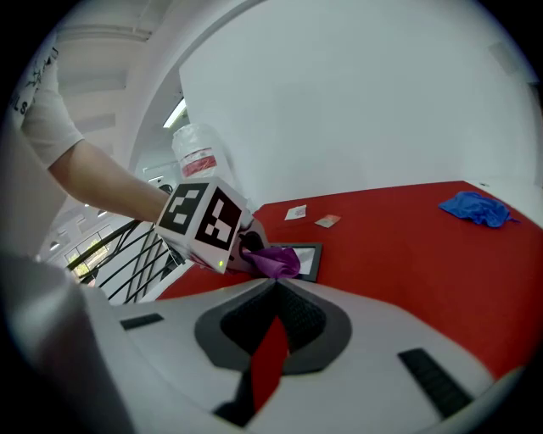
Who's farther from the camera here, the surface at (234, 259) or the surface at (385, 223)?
It would be the surface at (385, 223).
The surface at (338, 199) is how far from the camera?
Somewhere near 0.541 m.
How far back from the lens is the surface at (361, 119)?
I'd say 0.415 m.
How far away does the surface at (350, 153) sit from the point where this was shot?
The surface at (350, 153) sits about 0.504 m away.
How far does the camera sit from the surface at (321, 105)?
0.453 m.
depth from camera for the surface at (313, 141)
The depth is 0.546 m.
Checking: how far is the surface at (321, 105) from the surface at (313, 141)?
Estimated: 0.174 m.
